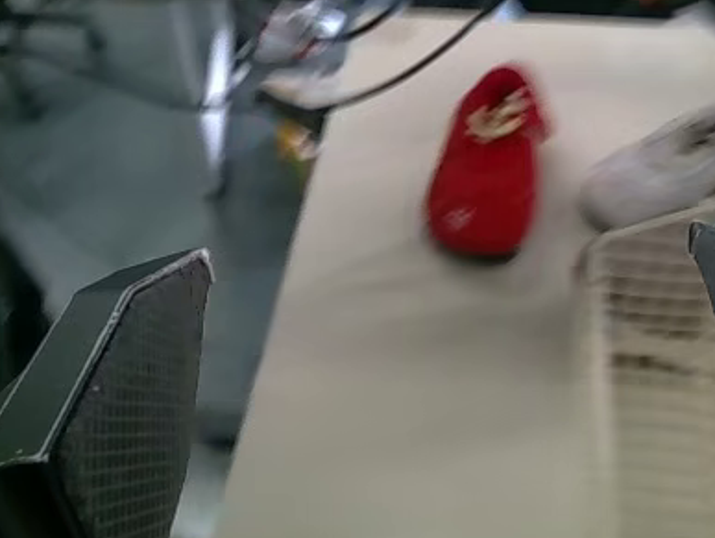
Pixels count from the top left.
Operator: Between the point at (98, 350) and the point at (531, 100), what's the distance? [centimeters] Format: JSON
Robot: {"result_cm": 45.0}
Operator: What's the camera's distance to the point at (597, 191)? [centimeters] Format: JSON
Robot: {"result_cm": 47.2}
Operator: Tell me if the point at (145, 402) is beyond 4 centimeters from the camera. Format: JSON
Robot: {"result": true}
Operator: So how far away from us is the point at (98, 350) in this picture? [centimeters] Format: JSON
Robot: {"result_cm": 7.2}
